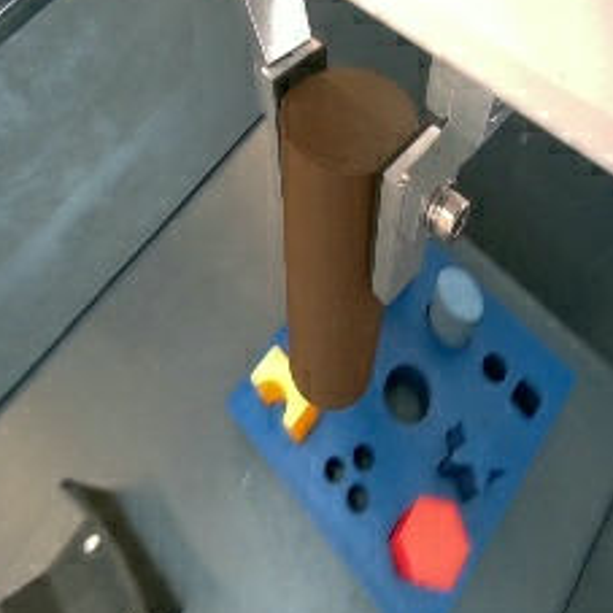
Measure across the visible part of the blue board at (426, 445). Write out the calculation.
True size ≈ 24.0 cm
Opposite edges: (320, 526), (550, 352)
Size in pixels = √((550 - 320)² + (526 - 352)²) = 288 px
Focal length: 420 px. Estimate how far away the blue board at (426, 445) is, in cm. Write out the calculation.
Distance from the camera = focal length × true size / size in pixels = 420 × 24.0 / 288 = 35.0 cm
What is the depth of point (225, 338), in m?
0.470
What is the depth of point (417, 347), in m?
0.398
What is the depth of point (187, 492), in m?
0.423
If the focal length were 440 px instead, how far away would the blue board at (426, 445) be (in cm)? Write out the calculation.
Distance from the camera = focal length × true size / size in pixels = 440 × 24.0 / 288 = 36.7 cm
